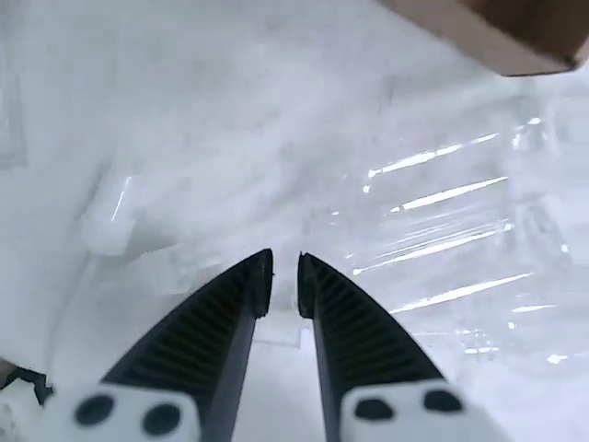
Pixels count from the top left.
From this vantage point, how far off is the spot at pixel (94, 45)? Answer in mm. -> 179
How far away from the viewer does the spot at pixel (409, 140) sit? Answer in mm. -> 191
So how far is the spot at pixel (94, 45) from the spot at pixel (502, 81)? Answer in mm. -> 178
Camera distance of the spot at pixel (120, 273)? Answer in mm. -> 212
